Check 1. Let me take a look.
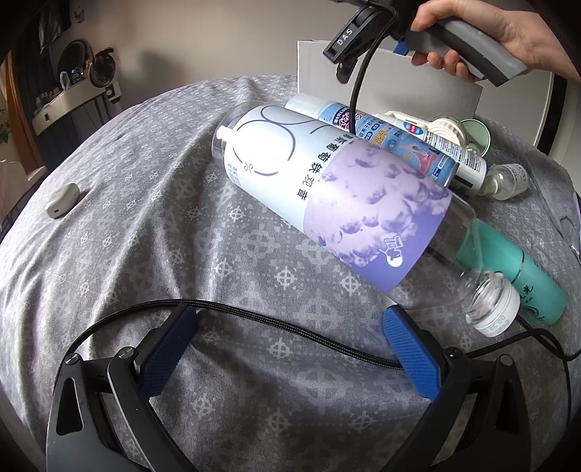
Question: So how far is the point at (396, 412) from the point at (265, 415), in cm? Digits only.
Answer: 6.7

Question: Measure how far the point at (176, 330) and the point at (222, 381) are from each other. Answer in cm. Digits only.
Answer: 3.6

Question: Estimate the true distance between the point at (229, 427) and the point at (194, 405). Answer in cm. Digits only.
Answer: 2.1

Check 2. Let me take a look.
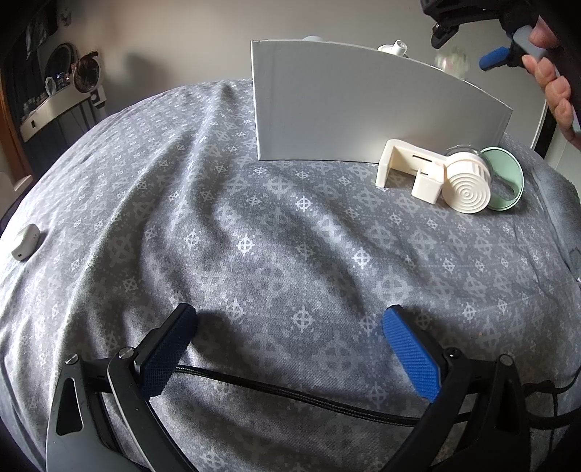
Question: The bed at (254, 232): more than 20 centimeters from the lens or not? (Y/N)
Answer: N.

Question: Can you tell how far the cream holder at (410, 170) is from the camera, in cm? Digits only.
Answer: 17.3

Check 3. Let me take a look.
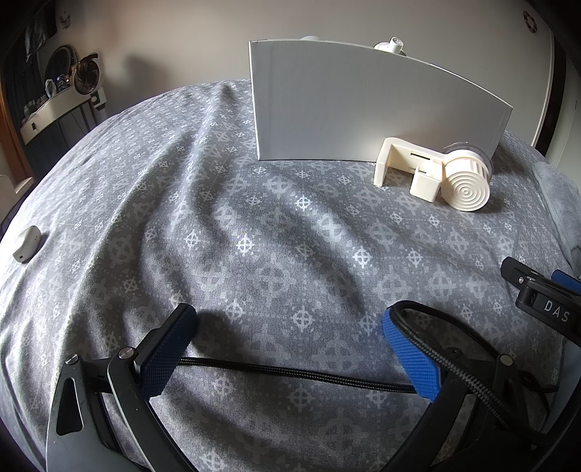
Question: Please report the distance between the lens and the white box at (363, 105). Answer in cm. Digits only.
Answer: 14.7

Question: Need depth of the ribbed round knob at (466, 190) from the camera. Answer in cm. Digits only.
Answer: 14.0

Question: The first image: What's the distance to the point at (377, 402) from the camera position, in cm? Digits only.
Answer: 8.8

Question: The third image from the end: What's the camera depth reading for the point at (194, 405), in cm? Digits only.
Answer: 8.3

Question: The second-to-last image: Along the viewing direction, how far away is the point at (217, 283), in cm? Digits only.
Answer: 12.8

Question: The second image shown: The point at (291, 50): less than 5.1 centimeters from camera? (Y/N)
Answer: N.

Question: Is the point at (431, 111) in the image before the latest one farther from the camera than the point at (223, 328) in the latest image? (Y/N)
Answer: Y.

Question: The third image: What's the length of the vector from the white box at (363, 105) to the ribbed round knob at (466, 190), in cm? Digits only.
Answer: 10.6

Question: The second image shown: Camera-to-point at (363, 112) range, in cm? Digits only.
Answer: 15.3

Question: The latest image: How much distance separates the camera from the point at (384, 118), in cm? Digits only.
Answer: 15.5

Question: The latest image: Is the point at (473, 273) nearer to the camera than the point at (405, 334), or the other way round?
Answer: point at (405, 334)

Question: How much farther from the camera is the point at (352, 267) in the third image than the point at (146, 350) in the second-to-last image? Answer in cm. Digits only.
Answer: 6.7

